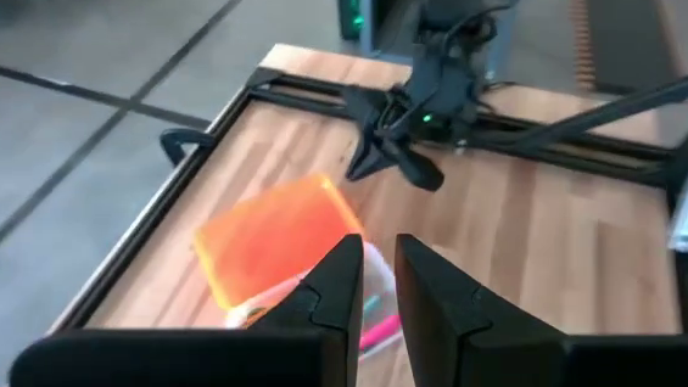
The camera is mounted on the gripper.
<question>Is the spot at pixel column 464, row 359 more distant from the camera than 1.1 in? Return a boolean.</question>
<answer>true</answer>
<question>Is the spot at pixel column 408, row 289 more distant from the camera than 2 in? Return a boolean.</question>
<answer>true</answer>
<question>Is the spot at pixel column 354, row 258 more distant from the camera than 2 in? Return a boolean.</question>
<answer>true</answer>
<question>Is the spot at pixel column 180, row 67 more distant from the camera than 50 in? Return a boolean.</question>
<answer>true</answer>
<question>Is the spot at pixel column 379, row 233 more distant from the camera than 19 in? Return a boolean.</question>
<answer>true</answer>
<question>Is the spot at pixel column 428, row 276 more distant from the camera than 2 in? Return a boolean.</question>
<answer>true</answer>
